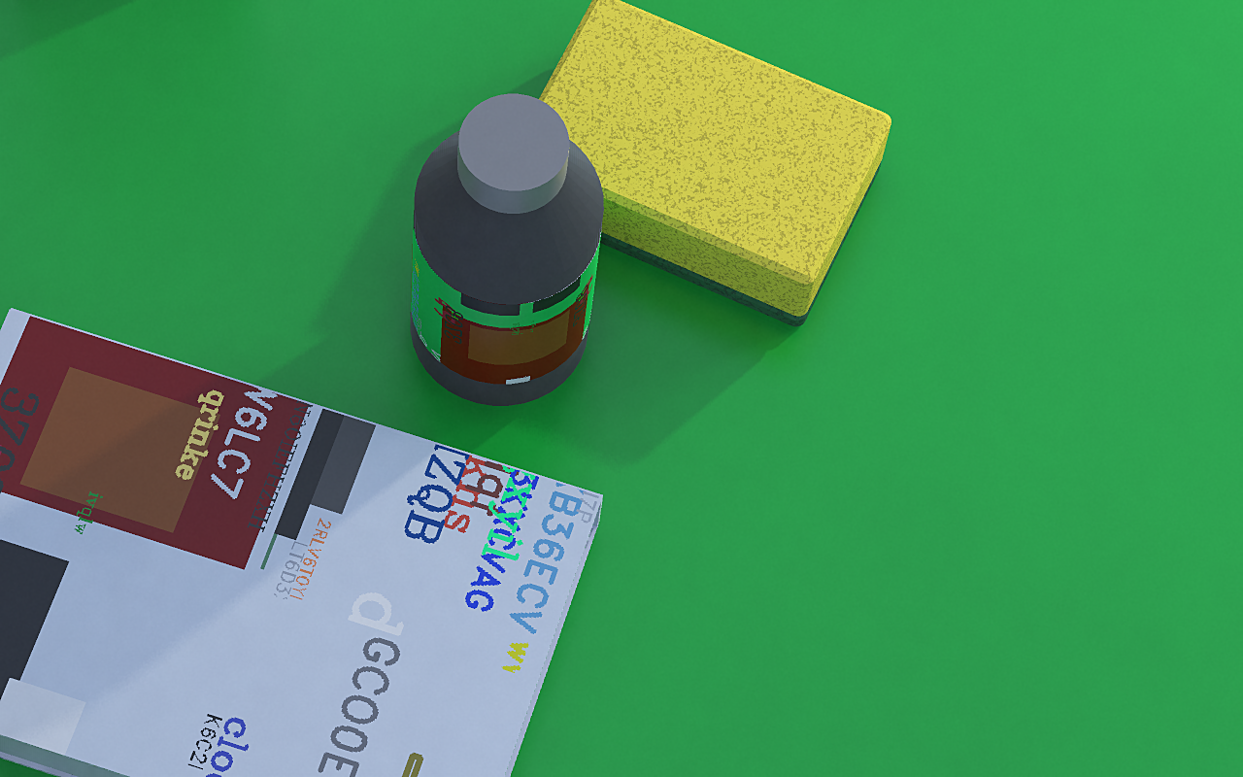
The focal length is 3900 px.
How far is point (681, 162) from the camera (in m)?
1.144
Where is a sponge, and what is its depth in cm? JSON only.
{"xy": [715, 157], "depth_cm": 114.6}
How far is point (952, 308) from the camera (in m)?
1.164
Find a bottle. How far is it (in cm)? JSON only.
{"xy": [505, 253], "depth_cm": 106.6}
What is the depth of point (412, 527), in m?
1.101
